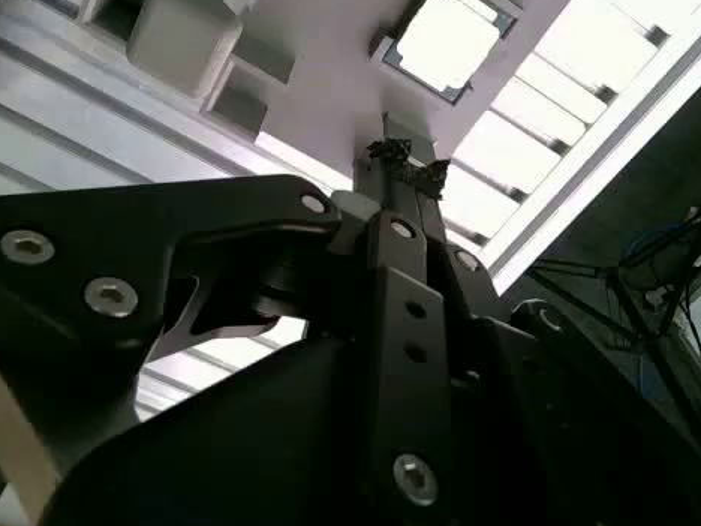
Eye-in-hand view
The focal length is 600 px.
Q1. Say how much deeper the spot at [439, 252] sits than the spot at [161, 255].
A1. About 4.3 cm.

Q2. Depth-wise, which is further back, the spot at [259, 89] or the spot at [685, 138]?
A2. The spot at [685, 138].

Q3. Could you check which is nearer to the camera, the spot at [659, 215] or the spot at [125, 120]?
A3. The spot at [125, 120].

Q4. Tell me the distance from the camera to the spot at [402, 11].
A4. About 30.8 cm.

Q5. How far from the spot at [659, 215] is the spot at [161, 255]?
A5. About 146.2 cm.

